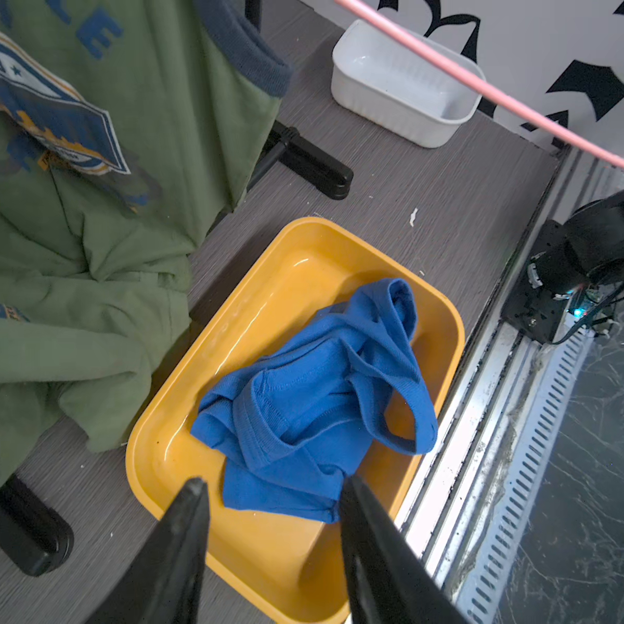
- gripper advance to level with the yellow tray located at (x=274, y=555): 15 centimetres
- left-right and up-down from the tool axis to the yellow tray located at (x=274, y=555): right: 1 centimetre, down: 30 centimetres
